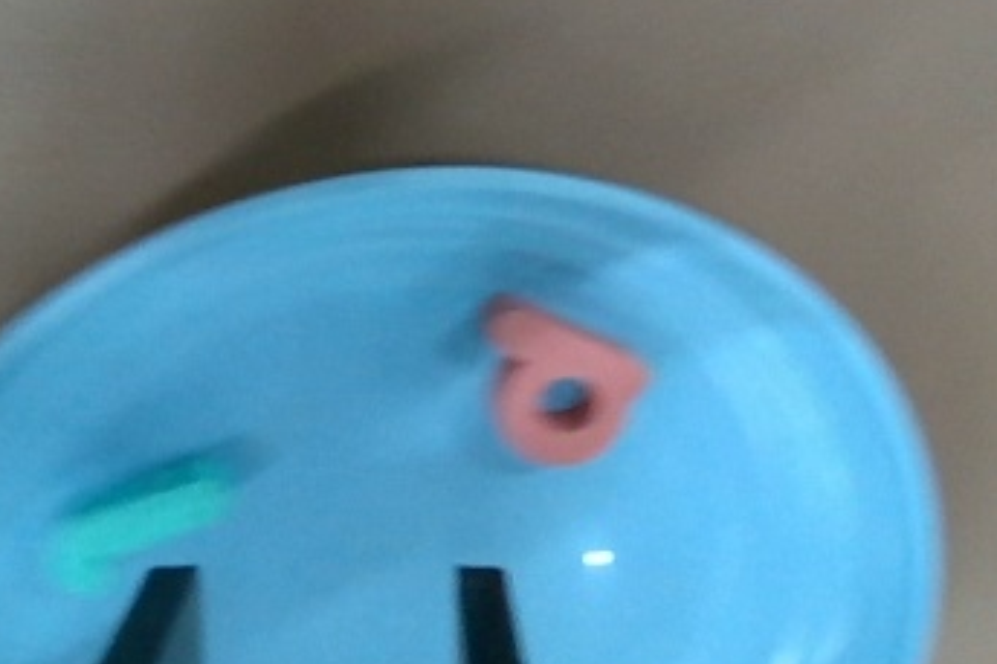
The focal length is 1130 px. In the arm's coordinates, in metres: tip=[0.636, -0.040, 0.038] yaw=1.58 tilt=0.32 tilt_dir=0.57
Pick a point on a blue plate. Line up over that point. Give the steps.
Blue plate: at (247, 401)
Where the gripper would land: (299, 484)
Offset right in the picture ≈ -0.008 m
Offset up in the picture ≈ 0.017 m
Picture right, in the arm's axes = (cos(yaw), sin(yaw)) = (cos(1.58), sin(1.58)) = (-0.009, 1.000)
Picture up, in the arm's axes = (-sin(yaw), cos(yaw)) = (-1.000, -0.009)
Move = offset right × picture right + offset up × picture up = -0.008 × (-0.009, 1.000) + 0.017 × (-1.000, -0.009) = (-0.017, -0.008) m
Target = tip + move = (0.636, -0.040) + (-0.017, -0.008) = (0.619, -0.048) m
Length of the move = √((-0.017)² + (-0.008)²) = 0.019 m
Lined up before the move (within 0.02 m)? 0.019 < 0.02, so yes
